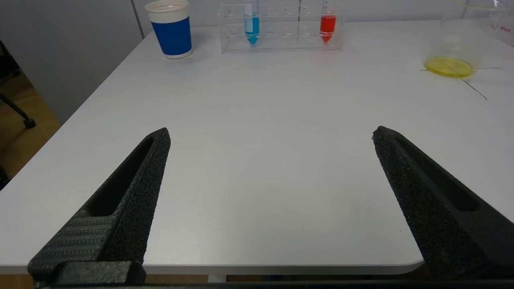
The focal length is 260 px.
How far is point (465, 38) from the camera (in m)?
0.394
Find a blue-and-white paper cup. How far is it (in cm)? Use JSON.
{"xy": [166, 30], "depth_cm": 47.3}
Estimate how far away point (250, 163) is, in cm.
29.7
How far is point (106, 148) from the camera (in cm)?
32.8
